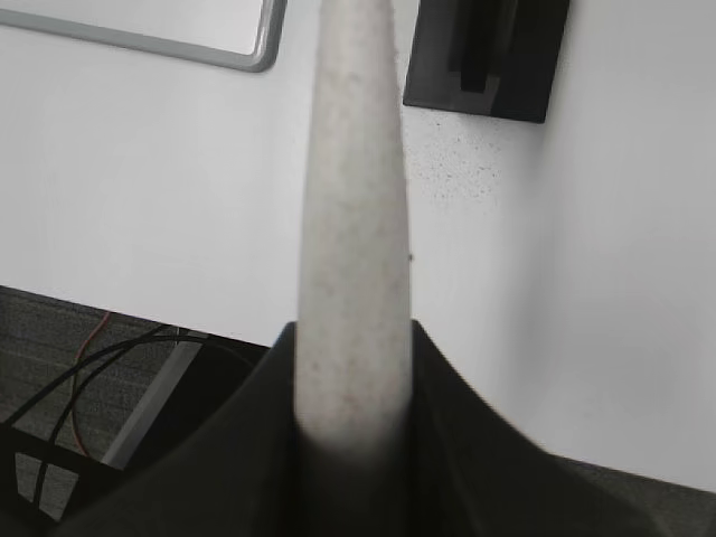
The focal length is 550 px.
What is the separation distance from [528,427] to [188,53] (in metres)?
0.30

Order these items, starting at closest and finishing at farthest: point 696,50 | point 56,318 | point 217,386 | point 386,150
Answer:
1. point 386,150
2. point 696,50
3. point 217,386
4. point 56,318

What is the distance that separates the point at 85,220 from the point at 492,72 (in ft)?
0.90

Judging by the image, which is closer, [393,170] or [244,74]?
[393,170]

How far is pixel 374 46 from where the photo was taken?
80mm

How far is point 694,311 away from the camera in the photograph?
29.9 cm

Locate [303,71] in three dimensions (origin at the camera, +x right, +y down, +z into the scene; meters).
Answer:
(-0.033, -0.105, 0.327)

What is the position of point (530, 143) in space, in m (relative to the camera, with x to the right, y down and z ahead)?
(0.095, -0.058, 0.305)

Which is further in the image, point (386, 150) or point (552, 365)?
point (552, 365)

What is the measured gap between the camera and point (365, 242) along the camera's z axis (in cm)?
7.7

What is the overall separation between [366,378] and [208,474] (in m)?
0.02

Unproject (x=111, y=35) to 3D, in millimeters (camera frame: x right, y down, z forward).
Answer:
(-154, -132, 343)

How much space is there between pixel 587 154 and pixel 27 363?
134.0 cm

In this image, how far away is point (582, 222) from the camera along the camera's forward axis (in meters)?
0.30

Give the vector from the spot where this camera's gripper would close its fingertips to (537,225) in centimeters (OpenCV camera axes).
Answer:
(10.1, -3.8, 18.9)

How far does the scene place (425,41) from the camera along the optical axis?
30.7 centimetres

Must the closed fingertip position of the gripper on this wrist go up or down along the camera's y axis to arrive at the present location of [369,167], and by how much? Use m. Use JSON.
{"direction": "up", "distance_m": 0.037}

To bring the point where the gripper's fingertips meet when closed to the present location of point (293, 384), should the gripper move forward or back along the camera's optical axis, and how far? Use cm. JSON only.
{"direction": "back", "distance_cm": 3.1}

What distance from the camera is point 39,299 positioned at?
1.23 metres

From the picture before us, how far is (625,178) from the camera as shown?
0.30m

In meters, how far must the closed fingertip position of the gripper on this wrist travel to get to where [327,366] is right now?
0.04

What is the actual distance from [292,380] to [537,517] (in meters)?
0.05

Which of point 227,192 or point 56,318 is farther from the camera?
point 56,318

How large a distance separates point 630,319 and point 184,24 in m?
0.31

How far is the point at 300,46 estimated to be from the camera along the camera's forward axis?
12.81 inches

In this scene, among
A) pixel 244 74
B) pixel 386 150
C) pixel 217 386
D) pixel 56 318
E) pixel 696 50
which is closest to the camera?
pixel 386 150

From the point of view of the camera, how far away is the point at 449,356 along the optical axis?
0.33 meters
